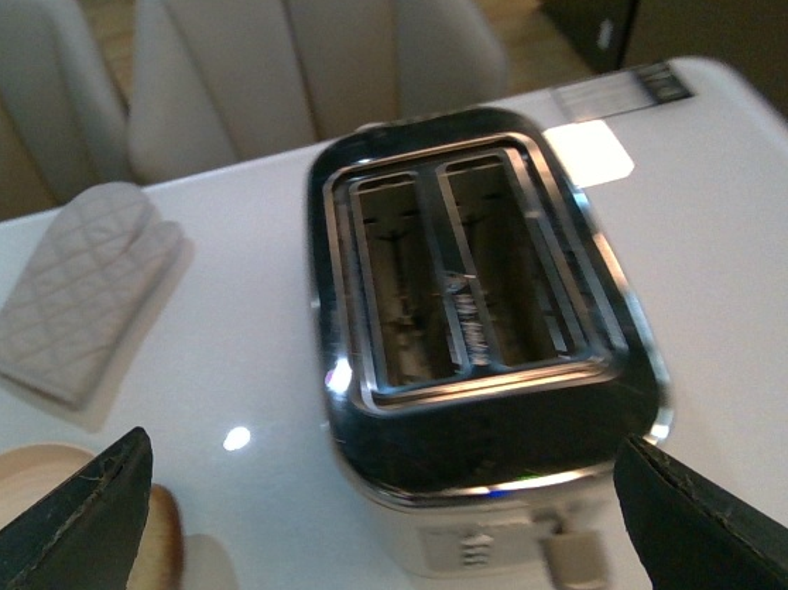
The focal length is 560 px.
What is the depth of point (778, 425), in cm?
39.8
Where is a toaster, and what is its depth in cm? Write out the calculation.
Pixel: (492, 371)
Edges: (321, 386), (649, 331)
Span in pixels = sqrt((649 - 321)**2 + (386 - 331)**2) = 333 px
Actual span ~ 14.9 cm
Distance from the camera = focal length * actual span / span in pixels = 560 * 14.9 / 333 = 25.1 cm
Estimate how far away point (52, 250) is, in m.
0.599
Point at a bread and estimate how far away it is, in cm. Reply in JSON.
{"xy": [153, 587], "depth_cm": 35.0}
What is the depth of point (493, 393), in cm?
24.6
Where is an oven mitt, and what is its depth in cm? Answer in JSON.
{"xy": [105, 251], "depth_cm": 58.9}
